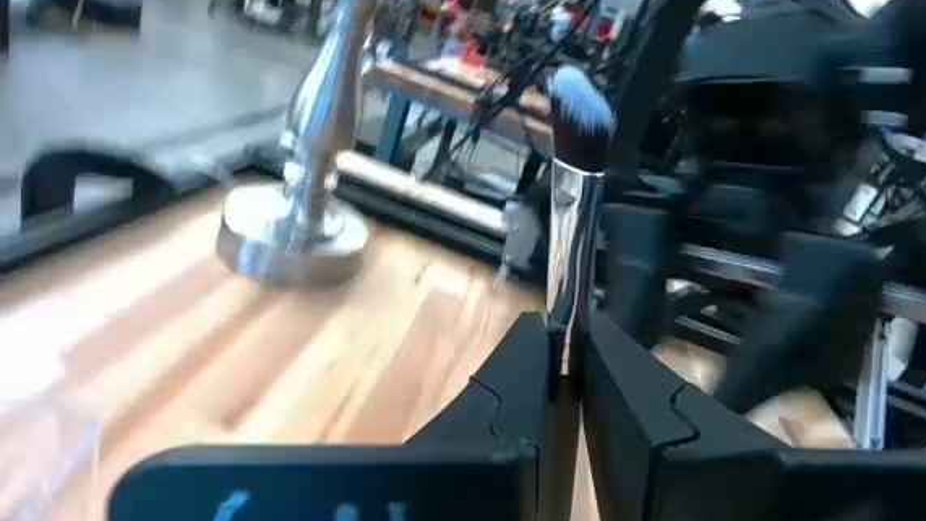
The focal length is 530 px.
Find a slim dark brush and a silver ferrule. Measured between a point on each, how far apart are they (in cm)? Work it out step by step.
Slim dark brush: at (581, 111), depth ≈ 8.5 cm
Silver ferrule: at (578, 187), depth ≈ 8.9 cm
Offset in the image plane ≈ 1.2 cm
Depth offset = 8.9 - 8.5 = 0.4 cm
Total distance = √(offset in the image plane² + depth offset²) = √(1.2² + 0.4²) = 1.3 cm
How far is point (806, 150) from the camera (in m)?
0.19
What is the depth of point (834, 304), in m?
0.17
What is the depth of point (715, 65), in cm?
18.9
